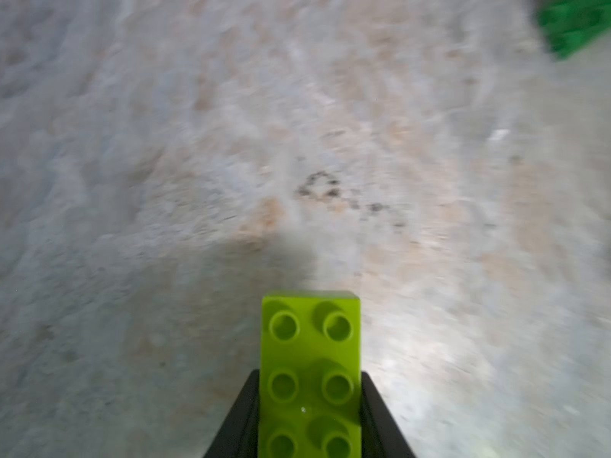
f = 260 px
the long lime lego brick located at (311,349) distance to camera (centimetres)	8
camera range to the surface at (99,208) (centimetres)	11
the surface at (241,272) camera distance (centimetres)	12
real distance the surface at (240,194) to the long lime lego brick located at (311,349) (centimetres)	7
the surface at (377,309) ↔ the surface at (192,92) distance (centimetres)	13
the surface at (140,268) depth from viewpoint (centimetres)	11
